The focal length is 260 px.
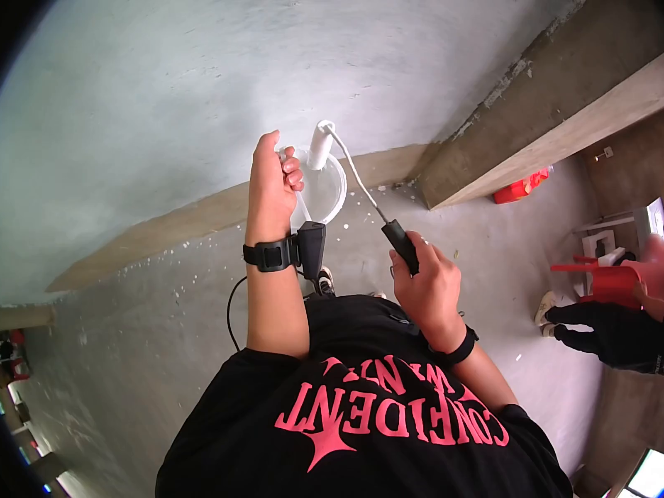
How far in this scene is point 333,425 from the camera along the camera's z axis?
193 mm

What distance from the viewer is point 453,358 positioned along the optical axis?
0.287 meters

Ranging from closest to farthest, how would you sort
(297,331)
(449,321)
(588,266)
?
(449,321) → (297,331) → (588,266)

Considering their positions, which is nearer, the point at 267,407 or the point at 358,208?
the point at 267,407

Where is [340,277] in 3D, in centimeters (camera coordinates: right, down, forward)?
(5.2, 16.7, 149.5)

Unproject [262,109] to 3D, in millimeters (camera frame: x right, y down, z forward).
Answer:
(-175, -338, 539)

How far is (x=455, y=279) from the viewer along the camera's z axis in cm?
28.6

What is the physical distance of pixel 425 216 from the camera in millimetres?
1423

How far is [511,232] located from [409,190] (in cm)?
80.6

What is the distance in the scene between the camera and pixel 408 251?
1.074 ft

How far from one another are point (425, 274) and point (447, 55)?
1.796 feet

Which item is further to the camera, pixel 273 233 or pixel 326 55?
pixel 326 55

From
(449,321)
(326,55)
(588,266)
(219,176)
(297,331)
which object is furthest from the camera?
(588,266)

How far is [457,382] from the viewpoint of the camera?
0.874 ft

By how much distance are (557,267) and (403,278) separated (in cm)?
174.5

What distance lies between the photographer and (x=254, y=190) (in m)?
0.288

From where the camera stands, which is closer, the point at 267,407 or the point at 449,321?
the point at 267,407

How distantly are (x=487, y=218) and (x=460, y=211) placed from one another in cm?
21.2

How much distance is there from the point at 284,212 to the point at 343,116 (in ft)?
1.631

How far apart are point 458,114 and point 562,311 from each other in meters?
1.606

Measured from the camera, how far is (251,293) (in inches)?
12.11

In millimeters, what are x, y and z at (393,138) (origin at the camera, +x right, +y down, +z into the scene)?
(226, -415, 875)

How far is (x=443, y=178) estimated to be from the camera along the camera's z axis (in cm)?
112.4
